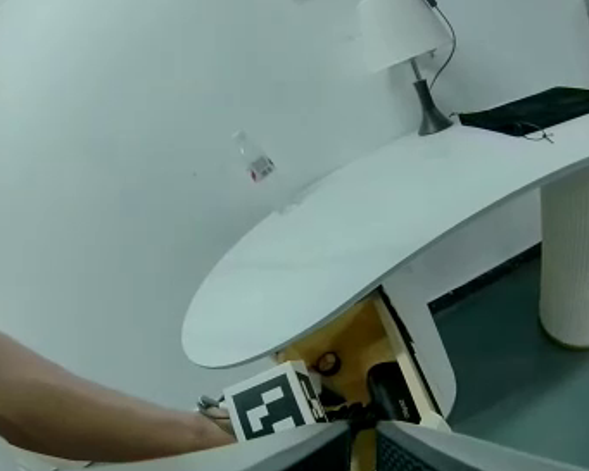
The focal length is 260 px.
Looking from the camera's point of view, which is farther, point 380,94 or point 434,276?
point 434,276

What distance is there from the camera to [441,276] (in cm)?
93.4

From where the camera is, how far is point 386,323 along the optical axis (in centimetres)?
37.6

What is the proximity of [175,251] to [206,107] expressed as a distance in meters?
0.46

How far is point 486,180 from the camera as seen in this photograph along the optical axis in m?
0.31

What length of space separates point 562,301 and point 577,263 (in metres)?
0.17

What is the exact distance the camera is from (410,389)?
0.26 metres

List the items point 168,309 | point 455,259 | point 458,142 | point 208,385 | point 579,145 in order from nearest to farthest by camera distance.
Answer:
point 579,145 → point 458,142 → point 455,259 → point 168,309 → point 208,385

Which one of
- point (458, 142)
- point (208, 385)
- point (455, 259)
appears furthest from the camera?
point (208, 385)

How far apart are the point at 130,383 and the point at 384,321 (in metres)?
1.44

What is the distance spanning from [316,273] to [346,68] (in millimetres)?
613

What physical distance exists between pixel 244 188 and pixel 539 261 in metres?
1.24

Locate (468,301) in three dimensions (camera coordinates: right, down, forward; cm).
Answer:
(74.7, 26.3, 93.5)

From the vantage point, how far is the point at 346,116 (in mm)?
730

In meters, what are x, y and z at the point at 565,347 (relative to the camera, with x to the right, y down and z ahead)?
(0.892, 0.336, 0.513)

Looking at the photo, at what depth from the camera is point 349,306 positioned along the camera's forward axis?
28.0 centimetres

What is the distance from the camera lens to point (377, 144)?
0.75 meters

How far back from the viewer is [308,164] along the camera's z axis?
0.79 m

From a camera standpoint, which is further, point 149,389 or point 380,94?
point 149,389

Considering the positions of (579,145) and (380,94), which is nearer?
(579,145)

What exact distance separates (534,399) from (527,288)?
48.8cm

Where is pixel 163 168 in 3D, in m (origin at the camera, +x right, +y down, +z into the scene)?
(-0.396, -0.209, 0.801)

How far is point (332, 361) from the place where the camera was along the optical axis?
479 millimetres
